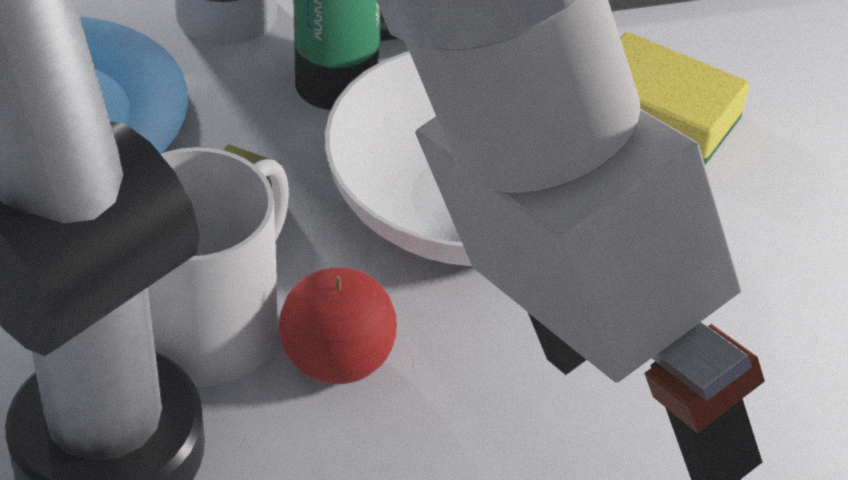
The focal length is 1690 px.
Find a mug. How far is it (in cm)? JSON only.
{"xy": [231, 286], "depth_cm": 97.1}
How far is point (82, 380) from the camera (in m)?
0.892
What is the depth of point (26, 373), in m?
1.028
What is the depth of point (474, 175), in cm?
49.5
